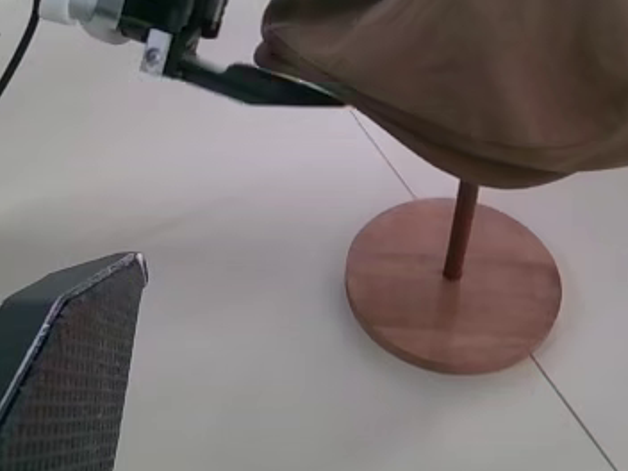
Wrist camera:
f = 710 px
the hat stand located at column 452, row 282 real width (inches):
5
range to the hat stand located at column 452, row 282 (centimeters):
44
